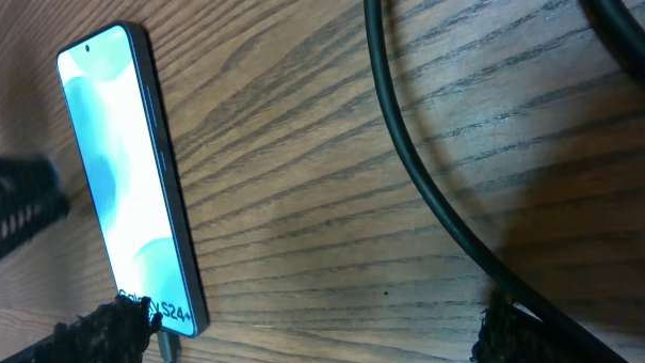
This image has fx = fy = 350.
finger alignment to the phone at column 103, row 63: Left: 4 in and up: 2 in
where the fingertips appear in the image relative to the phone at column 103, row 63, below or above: Below
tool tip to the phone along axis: 4 in
